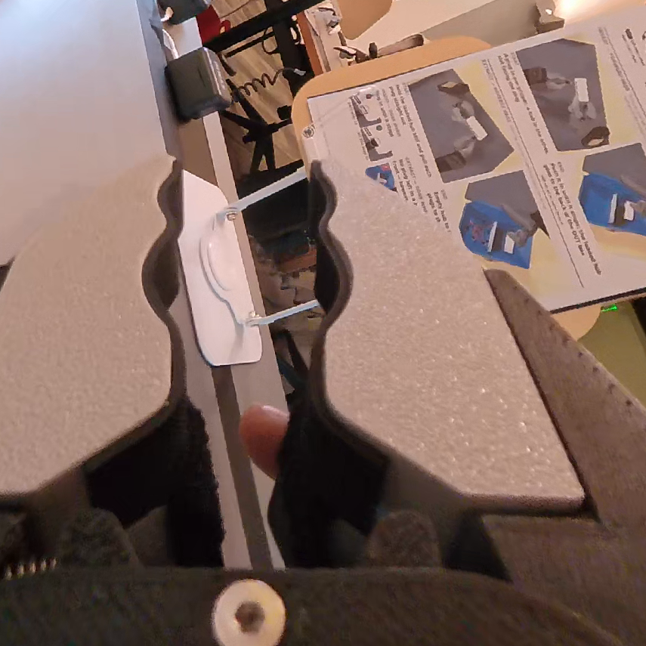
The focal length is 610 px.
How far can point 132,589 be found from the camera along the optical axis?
56 millimetres

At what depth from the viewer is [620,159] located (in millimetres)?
622

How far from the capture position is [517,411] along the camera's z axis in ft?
0.261

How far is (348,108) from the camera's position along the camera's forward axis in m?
0.639

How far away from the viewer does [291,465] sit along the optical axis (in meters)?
0.345

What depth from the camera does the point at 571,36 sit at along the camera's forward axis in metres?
0.636

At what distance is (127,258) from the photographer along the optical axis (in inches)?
3.62

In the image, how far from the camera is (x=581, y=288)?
606mm
